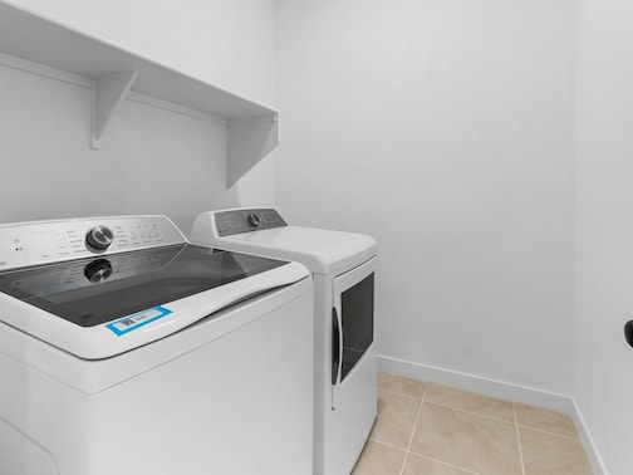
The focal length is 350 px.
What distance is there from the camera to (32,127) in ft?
3.81

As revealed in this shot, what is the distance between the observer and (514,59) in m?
1.96

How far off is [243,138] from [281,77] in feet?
2.91

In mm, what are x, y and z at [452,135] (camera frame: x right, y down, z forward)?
(799, -604, 2113)

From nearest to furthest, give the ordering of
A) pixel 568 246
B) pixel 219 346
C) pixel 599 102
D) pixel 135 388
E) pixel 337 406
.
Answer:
pixel 135 388
pixel 219 346
pixel 337 406
pixel 599 102
pixel 568 246

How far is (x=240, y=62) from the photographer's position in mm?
2222

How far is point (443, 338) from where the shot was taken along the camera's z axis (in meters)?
2.20

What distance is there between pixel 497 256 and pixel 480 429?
91 centimetres

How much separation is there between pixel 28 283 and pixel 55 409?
40cm

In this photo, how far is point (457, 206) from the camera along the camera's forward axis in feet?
6.97

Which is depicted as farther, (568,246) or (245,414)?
(568,246)

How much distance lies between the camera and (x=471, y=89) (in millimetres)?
2056

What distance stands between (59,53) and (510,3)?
7.10 ft

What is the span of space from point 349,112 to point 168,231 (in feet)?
4.96

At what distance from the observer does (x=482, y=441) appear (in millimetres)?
1720

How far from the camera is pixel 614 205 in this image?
1.36 meters

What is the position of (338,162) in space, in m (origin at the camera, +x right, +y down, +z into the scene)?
(0.14, -0.51, 2.41)

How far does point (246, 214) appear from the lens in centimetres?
174

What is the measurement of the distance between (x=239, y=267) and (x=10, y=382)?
57cm

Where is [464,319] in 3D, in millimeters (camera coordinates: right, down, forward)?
(877, 492, 2144)

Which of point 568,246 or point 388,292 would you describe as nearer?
point 568,246

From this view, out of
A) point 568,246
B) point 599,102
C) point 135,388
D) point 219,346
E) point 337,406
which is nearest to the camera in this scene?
point 135,388

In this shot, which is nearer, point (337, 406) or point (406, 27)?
point (337, 406)
